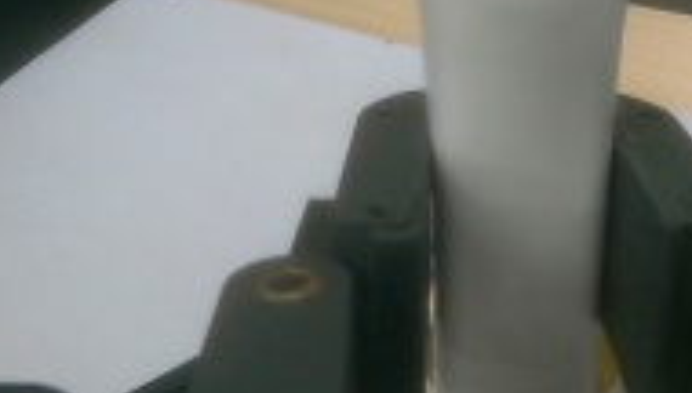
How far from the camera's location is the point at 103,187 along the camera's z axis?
38.6 cm

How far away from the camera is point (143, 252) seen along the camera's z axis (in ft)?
1.152

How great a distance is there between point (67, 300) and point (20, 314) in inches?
0.76

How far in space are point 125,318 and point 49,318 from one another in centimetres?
3.4

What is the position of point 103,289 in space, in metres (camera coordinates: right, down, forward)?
(-0.097, 0.036, 0.341)

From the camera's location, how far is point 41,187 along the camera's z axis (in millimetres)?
396

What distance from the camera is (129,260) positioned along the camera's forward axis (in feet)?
1.148

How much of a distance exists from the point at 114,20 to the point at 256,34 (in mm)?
102

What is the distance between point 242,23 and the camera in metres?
0.461

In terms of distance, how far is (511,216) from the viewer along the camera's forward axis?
82mm

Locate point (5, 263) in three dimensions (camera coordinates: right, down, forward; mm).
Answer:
(-145, 28, 367)

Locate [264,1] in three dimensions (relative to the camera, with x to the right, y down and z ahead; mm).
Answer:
(-52, -127, 512)

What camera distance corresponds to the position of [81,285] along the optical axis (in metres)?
0.347

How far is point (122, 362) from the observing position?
0.314 metres

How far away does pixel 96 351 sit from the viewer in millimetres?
321
